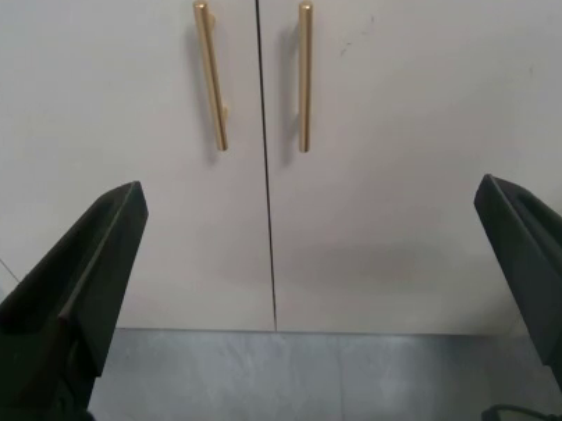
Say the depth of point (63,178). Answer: 48.3 centimeters
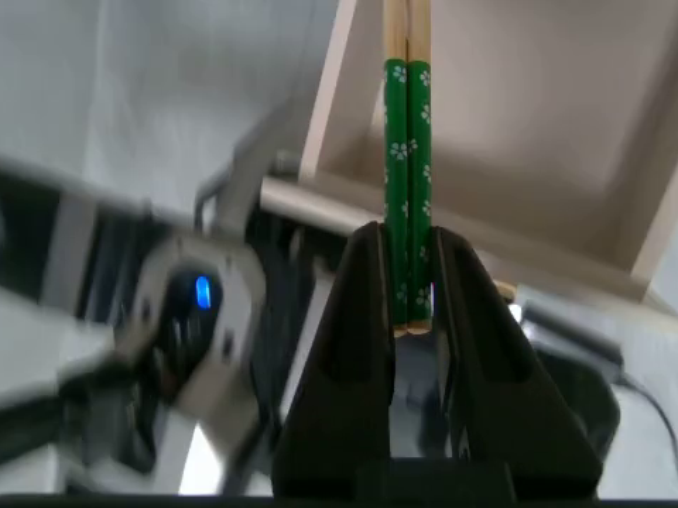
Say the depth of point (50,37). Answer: 108.8 centimeters
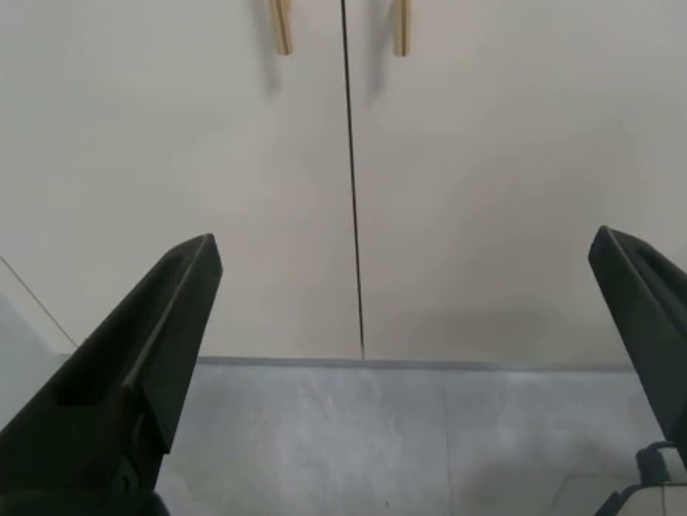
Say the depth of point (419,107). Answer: 38.2 centimeters
